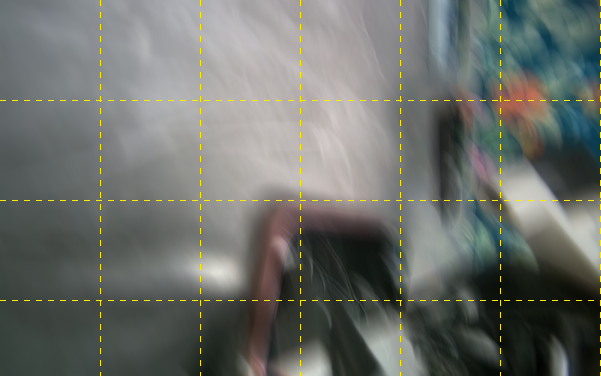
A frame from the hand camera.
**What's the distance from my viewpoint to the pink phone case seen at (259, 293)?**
~9.4 cm

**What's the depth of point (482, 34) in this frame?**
~49.6 cm

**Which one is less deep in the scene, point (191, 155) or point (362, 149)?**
point (191, 155)

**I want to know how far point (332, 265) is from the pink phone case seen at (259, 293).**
~4.7 cm

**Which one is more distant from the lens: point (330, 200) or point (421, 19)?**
point (421, 19)

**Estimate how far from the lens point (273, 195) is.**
~10.5 cm

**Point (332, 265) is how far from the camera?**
~12.1 cm

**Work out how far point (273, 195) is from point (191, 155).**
~4.2 cm

